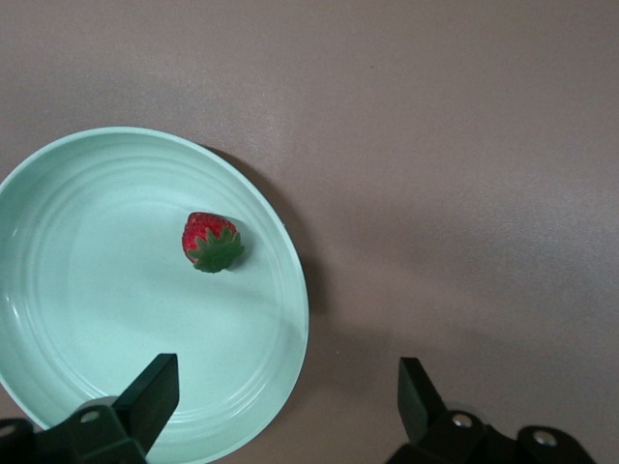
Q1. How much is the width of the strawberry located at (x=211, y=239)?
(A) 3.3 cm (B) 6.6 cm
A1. (A)

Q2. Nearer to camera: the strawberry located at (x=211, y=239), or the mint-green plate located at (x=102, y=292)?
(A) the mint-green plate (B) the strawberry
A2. (B)

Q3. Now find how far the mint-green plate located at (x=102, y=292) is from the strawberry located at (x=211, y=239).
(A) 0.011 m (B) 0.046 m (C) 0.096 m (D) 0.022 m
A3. (C)

